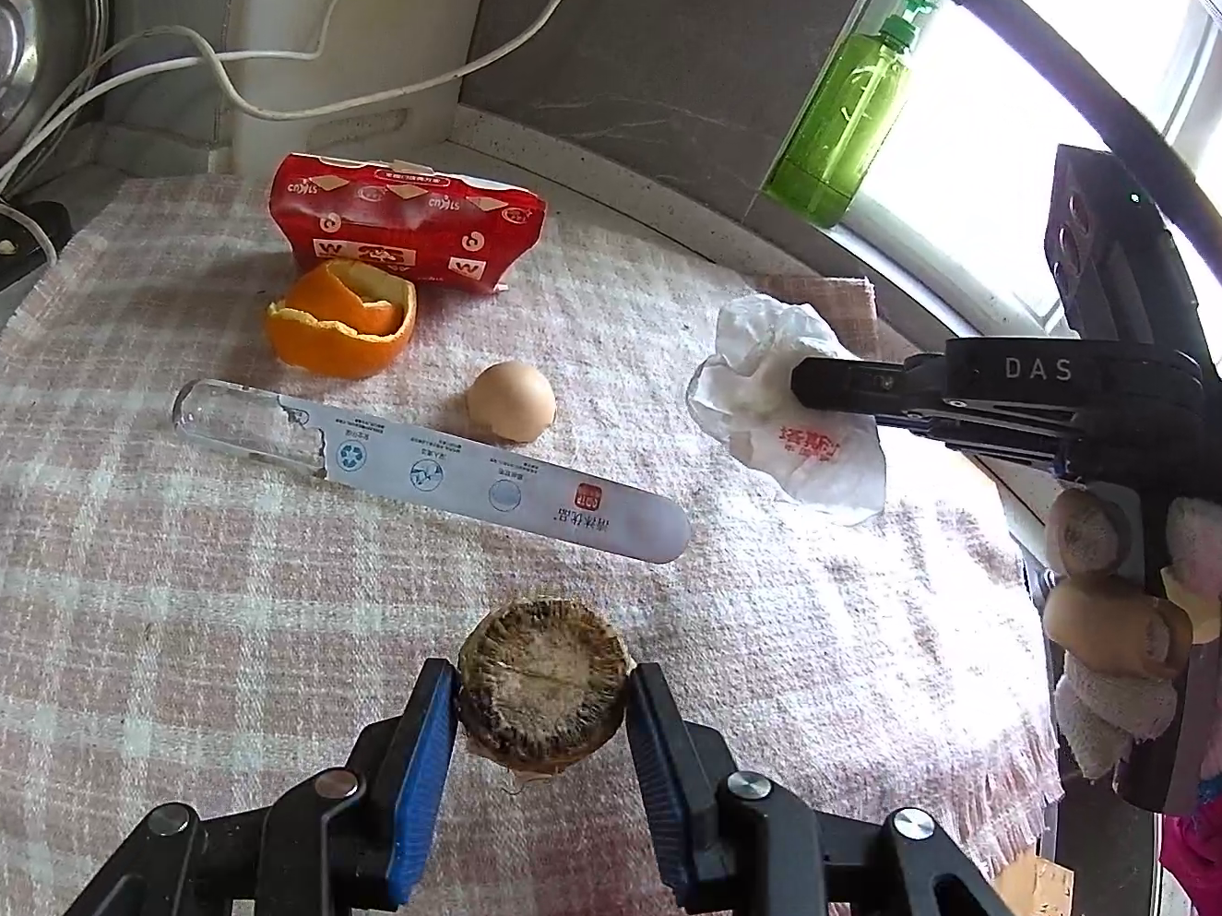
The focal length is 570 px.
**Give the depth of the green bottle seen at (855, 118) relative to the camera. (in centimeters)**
37.2

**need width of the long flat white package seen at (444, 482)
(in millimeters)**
30

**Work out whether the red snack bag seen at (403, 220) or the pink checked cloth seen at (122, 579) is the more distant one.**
red snack bag

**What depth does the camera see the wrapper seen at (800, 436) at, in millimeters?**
183

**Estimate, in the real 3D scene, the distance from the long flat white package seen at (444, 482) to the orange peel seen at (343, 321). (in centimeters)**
9.2

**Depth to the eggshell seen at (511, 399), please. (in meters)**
0.244

